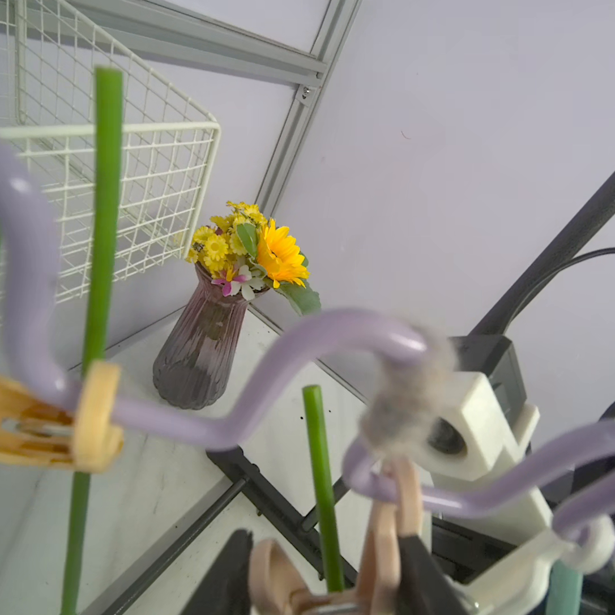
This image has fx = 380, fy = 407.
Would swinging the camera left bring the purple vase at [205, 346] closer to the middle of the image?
yes

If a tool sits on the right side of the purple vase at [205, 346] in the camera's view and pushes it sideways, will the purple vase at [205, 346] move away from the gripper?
yes

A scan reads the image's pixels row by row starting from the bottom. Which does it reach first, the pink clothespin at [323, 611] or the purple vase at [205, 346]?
the pink clothespin

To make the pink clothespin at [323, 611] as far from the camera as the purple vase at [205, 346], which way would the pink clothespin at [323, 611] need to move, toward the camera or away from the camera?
away from the camera

